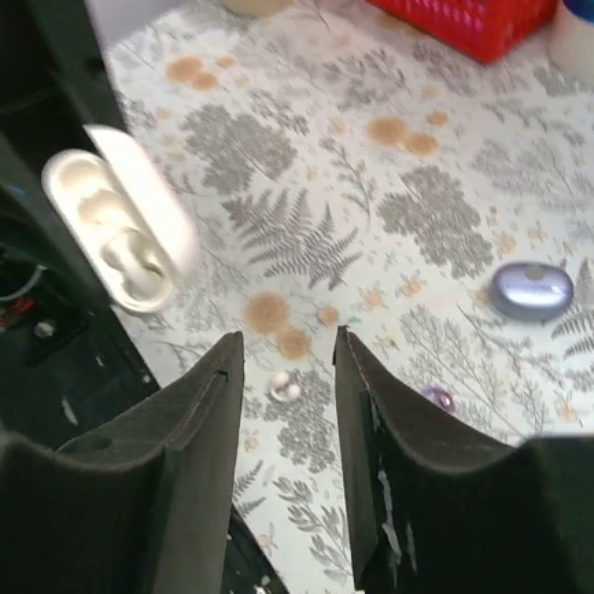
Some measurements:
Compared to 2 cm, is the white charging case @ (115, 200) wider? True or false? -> true
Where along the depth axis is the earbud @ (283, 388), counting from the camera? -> 45 cm
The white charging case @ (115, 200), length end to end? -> 6 cm
